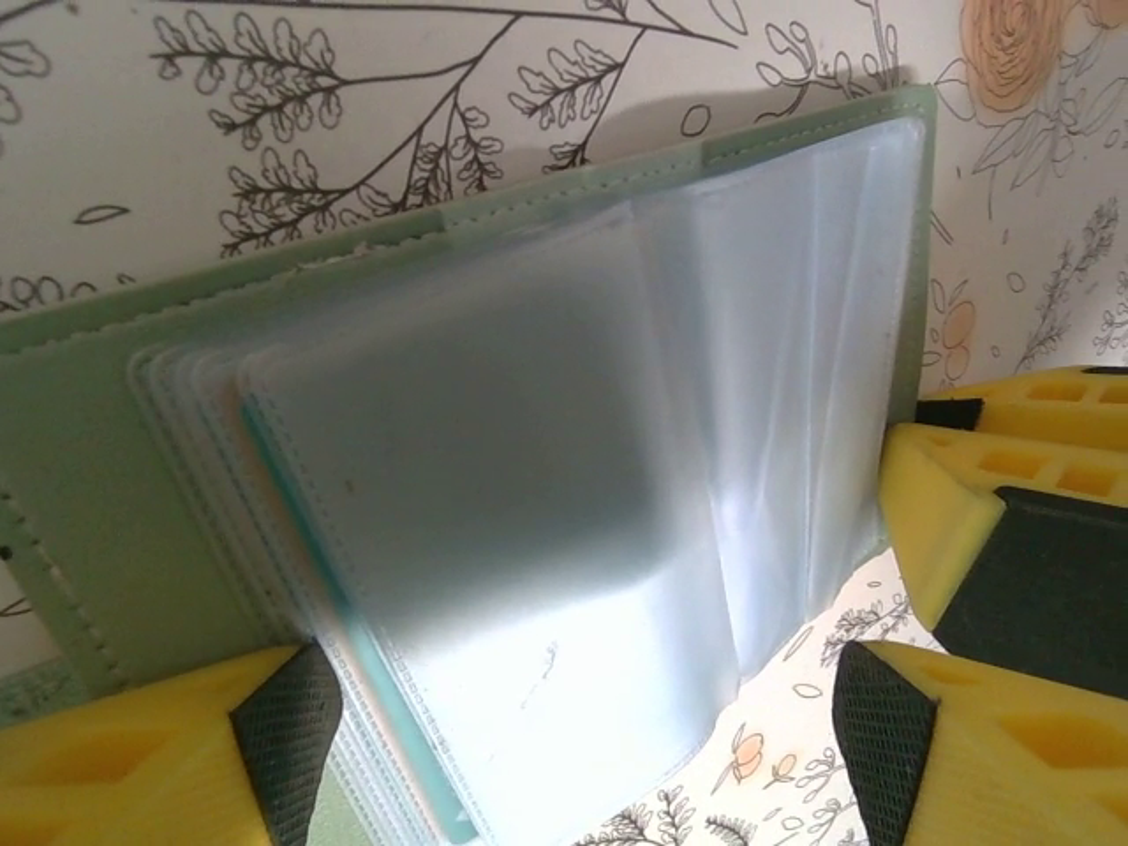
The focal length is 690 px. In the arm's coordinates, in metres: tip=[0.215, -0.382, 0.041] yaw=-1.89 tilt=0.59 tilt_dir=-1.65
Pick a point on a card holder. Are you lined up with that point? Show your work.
Card holder: at (89, 459)
Spot straight below the gripper: (521, 614)
Error right in the picture ≈ -0.051 m
Error up in the picture ≈ 0.036 m
Picture right, in the arm's axes = (cos(yaw), sin(yaw)) = (cos(-1.89), sin(-1.89)) = (-0.314, -0.949)
Picture up, in the arm's axes = (-sin(yaw), cos(yaw)) = (0.949, -0.314)
Move = error right * picture right + error up * picture up = -0.051 * (-0.314, -0.949) + 0.036 * (0.949, -0.314) = (0.050, 0.037) m
New position = tip + move = (0.215, -0.382) + (0.050, 0.037) = (0.265, -0.345) m
Distance to move = sqrt(0.050^2 + 0.037^2) = 0.062 m
Lined up (within 0.02 m)? 0.062 >= 0.02, so no
